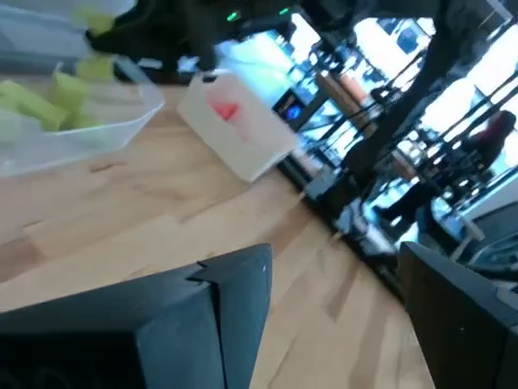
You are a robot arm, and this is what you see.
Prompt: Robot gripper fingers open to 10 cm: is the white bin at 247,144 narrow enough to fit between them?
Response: No

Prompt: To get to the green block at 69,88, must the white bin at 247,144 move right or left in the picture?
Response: left

